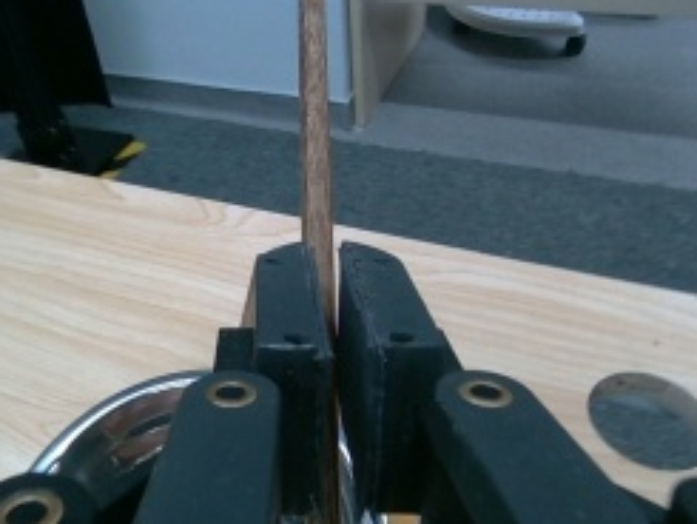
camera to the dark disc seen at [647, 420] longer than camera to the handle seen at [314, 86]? Yes.
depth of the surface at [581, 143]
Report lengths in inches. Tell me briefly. The surface at [581, 143] is at a depth of 58.7 inches.
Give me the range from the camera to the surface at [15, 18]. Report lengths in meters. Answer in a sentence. Along the camera's viewing axis, the surface at [15, 18] is 1.233 meters out.
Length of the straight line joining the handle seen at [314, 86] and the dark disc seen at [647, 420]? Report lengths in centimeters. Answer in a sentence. The segment joining the handle seen at [314, 86] and the dark disc seen at [647, 420] has a length of 23.6 centimeters.
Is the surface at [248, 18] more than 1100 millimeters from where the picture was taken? Yes.
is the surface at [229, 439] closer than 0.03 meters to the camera No.
